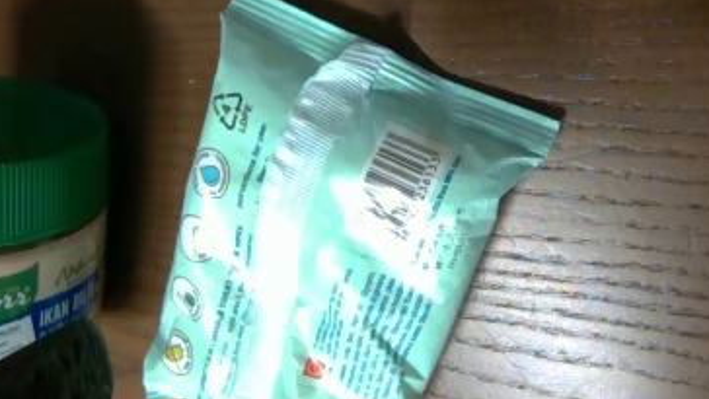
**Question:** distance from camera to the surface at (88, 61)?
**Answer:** 198 mm.

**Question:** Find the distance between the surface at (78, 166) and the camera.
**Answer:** 174 mm.

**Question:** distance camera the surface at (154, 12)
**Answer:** 180 mm.

